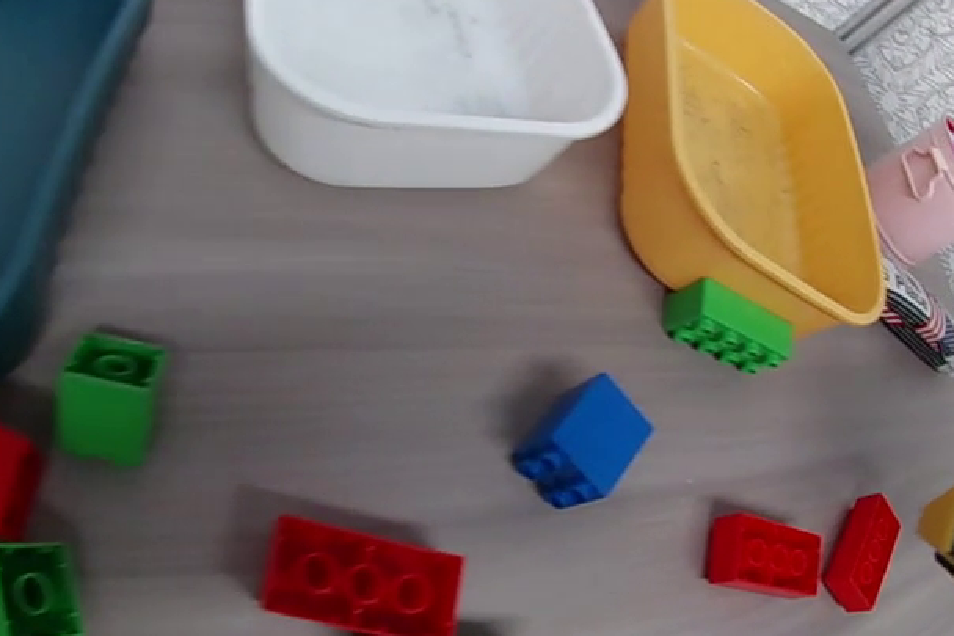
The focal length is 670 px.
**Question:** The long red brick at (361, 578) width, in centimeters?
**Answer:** My estimate is 3.2 centimeters.

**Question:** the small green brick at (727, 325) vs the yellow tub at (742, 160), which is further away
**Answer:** The yellow tub, it's more distant.

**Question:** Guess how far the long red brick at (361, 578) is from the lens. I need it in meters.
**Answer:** That's 0.210 meters.

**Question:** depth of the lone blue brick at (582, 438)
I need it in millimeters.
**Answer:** Roughly 243 millimeters.

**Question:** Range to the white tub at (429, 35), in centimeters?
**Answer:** 31.9 centimeters from the camera.

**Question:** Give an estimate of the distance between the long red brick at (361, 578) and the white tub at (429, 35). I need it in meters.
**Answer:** Roughly 0.279 meters.

